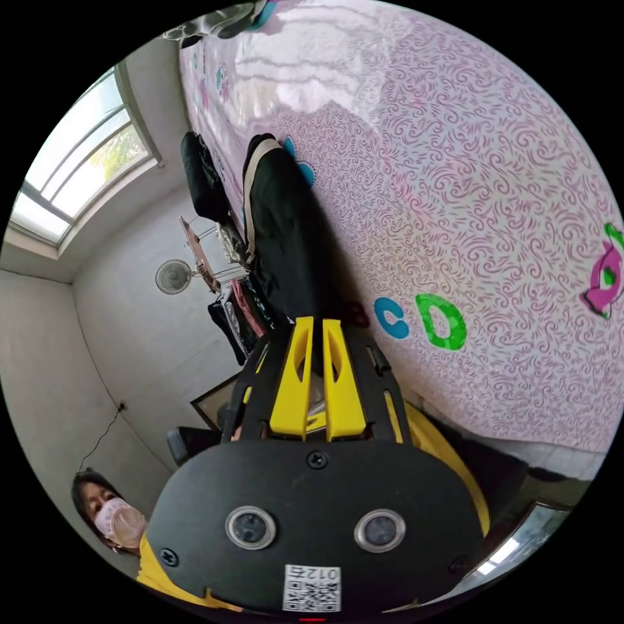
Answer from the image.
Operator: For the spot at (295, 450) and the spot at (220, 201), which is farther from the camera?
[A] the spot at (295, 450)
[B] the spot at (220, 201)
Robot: [B]
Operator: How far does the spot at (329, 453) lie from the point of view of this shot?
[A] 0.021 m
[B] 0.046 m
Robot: [B]
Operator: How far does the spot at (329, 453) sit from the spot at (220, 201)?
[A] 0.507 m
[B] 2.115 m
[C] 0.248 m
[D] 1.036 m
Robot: [D]
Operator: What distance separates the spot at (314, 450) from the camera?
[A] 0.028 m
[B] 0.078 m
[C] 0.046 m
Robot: [C]
